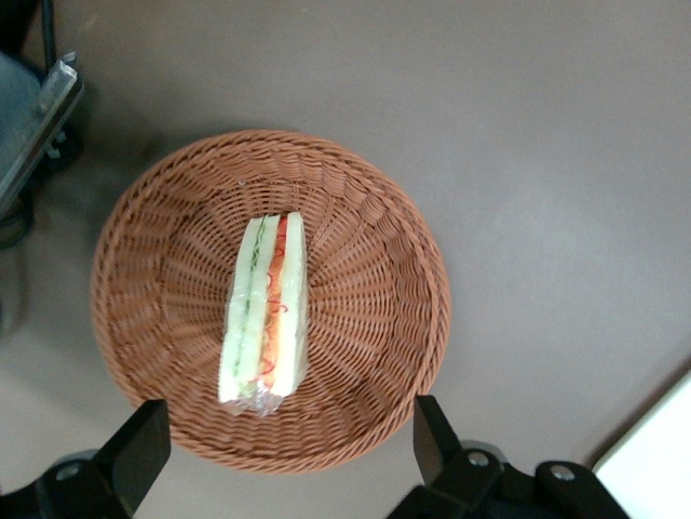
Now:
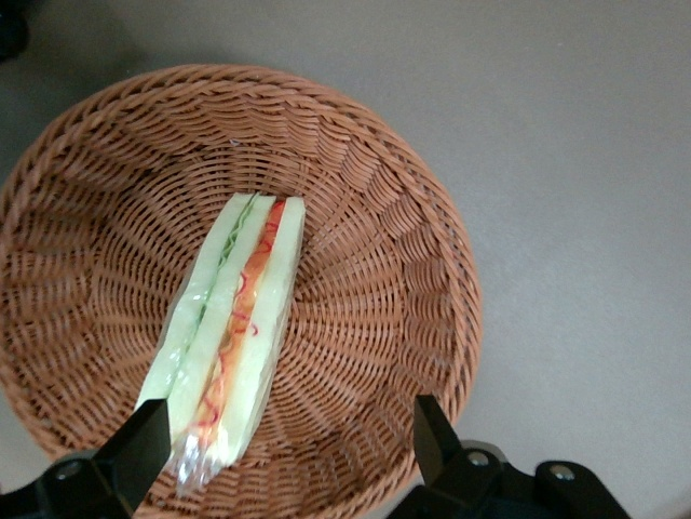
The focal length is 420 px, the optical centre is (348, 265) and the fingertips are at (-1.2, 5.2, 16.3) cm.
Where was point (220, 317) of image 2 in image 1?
[261, 305]
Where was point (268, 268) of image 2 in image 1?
[285, 266]
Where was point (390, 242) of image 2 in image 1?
[370, 228]
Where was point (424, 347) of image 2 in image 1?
[412, 299]
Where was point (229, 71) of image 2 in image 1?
[229, 138]
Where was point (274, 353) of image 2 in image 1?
[303, 324]
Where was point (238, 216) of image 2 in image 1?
[256, 235]
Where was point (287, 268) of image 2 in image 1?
[298, 263]
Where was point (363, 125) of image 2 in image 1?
[328, 153]
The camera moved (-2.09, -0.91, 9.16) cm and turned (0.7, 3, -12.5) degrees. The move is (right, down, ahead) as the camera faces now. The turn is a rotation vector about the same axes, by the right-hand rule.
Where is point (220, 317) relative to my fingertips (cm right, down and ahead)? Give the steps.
Match in image 1: (261, 305)
Lens distortion: small
Corrected for the turn = (261, 305) rotated by (-0.7, -3, 12.5) degrees = (231, 288)
Disparity in y = 288 − 317 = -29 px
Pixels from centre = 288 − 265 = 23 px
Depth = (focal length × move down − pixels from centre × move ahead) / disparity = (420 × (-0.91) − 23 × 9.16) / (-29) = (-382.2 − 210.68) / (-29) = -592.88 / (-29) = 20.4 cm
Right of the camera = (x − centre x) × depth / focal length = (220 − 348) × 20.4 / 420 = -6.2 cm
Down from the camera = (y − centre y) × depth / focal length = (317 − 265) × 20.4 / 420 = 2.5 cm
Offset = (right, down, depth) − fingertips = (-6.2, 2.5, 20.4) − (-1.2, 5.2, 16.3) = (-5.0, -2.7, 4.1) cm
Between the fingers? no
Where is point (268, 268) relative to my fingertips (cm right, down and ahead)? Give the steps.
Match in image 1: (285, 266)
Lens distortion: small
Corrected for the turn = (285, 266) rotated by (-0.7, -3, 12.5) degrees = (263, 255)
Disparity in y = 255 − 268 = -13 px
Pixels from centre = 255 − 265 = -10 px
Depth = (focal length × move down − pixels from centre × move ahead) / disparity = (420 × (-0.91) − (-10) × 9.16) / (-13) = (-382.2 − (-91.6)) / (-13) = -290.6 / (-13) = 22.4 cm
Right of the camera = (x − centre x) × depth / focal length = (268 − 348) × 22.4 / 420 = -4.3 cm
Down from the camera = (y − centre y) × depth / focal length = (268 − 265) × 22.4 / 420 = 0.2 cm
Offset = (right, down, depth) − fingertips = (-4.3, 0.2, 22.4) − (-1.2, 5.2, 16.3) = (-3.1, -5.0, 6.1) cm
Between the fingers? no
